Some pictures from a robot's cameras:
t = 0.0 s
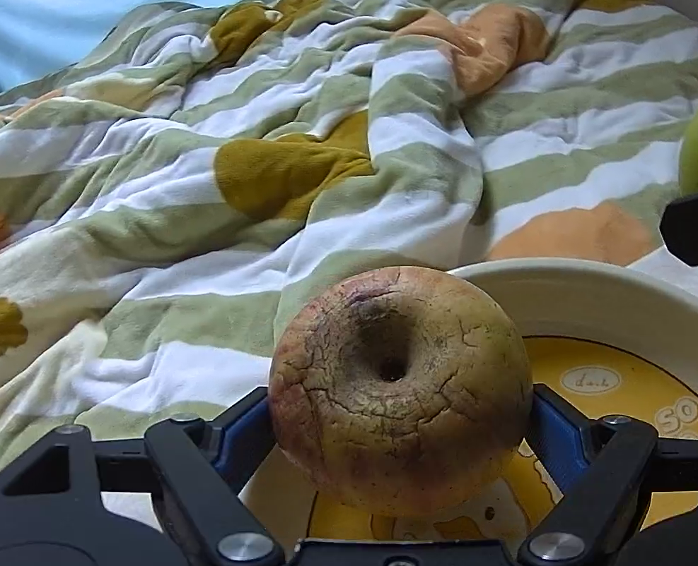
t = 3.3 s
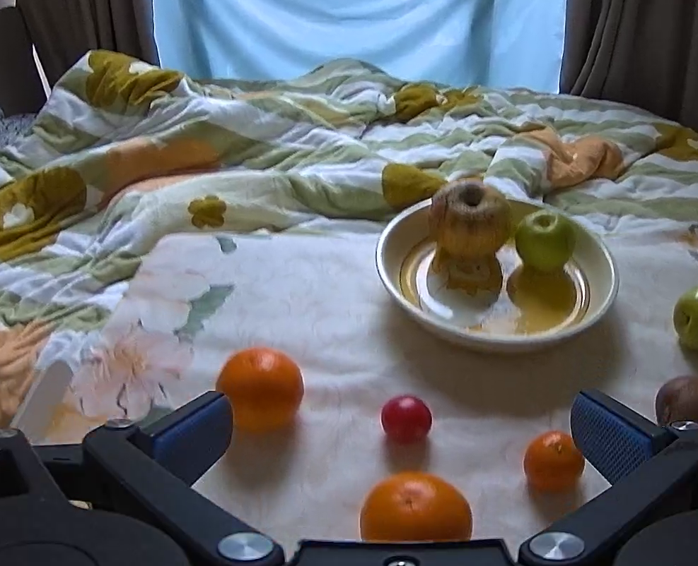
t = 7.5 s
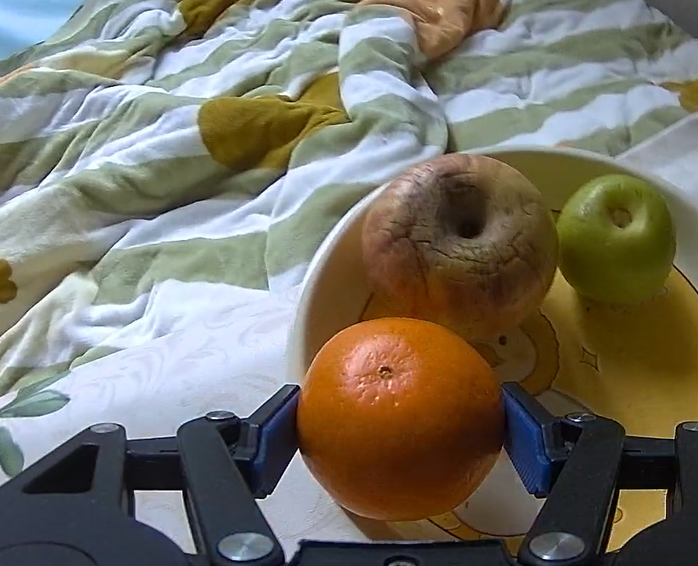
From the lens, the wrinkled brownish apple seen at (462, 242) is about 17 centimetres away.
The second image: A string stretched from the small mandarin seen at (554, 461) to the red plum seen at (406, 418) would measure 9 centimetres.
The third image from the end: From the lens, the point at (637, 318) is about 18 centimetres away.
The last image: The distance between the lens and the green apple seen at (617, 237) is 18 centimetres.
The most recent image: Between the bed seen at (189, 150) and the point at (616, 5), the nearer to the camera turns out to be the bed seen at (189, 150).
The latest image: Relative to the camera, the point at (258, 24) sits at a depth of 79 centimetres.
